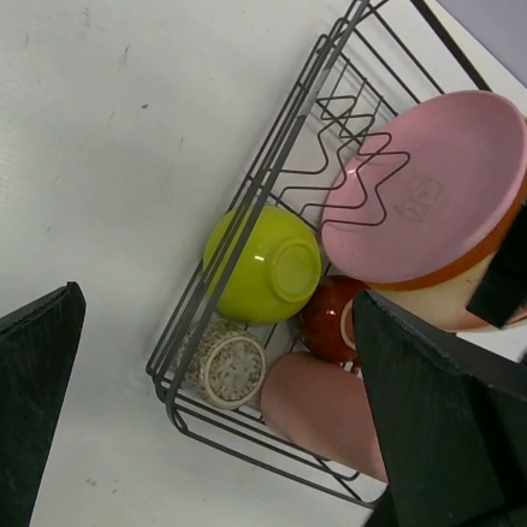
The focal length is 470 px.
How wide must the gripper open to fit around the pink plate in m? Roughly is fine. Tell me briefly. Somewhere near 0.20m.
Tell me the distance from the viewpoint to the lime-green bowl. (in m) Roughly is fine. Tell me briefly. The camera is 0.38m from the lime-green bowl.
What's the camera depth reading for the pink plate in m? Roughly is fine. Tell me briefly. It's roughly 0.41m from the lens.
